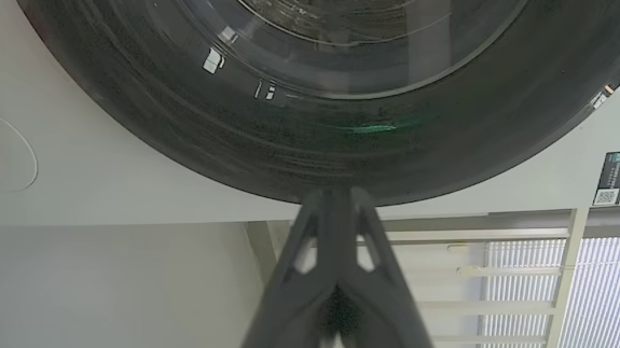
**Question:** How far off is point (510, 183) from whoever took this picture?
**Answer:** 47.9 centimeters, roughly.

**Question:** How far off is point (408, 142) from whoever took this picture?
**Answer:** 47.4 centimeters, roughly.

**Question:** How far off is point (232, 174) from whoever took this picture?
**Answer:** 47.2 centimeters, roughly.

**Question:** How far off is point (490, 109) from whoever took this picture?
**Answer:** 44.0 centimeters, roughly.

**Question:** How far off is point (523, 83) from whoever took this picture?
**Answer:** 42.1 centimeters, roughly.

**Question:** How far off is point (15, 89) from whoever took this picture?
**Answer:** 49.0 centimeters, roughly.

